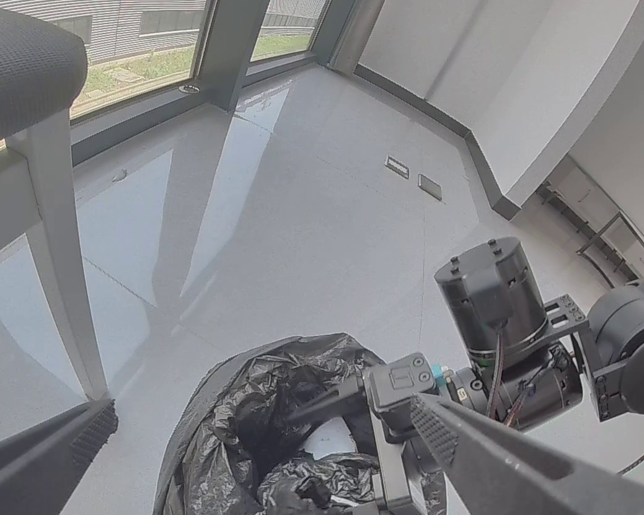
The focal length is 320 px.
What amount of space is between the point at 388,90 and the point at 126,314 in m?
2.613

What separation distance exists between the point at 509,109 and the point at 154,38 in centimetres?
216.7

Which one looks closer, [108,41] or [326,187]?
[108,41]

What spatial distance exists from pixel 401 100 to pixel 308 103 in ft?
4.341

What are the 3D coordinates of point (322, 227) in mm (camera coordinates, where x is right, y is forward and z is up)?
(3, 844, 77)

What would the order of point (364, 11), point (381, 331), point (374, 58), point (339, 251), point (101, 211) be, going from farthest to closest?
point (374, 58) → point (364, 11) → point (339, 251) → point (381, 331) → point (101, 211)

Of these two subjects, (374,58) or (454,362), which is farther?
(374,58)

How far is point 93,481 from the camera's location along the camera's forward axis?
0.943ft

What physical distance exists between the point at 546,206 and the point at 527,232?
109.4 cm

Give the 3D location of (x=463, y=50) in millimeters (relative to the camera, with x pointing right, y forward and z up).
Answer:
(1141, 2141, 1531)

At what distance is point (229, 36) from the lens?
886 mm

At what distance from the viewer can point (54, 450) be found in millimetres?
54

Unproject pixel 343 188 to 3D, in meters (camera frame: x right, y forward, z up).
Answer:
(0.071, 1.039, 0.223)

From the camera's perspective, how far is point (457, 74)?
226.9 cm

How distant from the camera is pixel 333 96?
1733mm

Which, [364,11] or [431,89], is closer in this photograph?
[364,11]

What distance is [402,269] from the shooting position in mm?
886

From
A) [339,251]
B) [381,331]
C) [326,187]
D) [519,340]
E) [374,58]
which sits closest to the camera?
[519,340]

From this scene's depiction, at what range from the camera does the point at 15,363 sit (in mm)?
310

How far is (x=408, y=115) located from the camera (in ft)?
7.164

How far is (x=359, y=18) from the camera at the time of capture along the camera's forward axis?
76.44 inches

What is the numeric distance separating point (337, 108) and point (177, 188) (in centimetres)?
118.3

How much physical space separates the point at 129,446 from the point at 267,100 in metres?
1.332
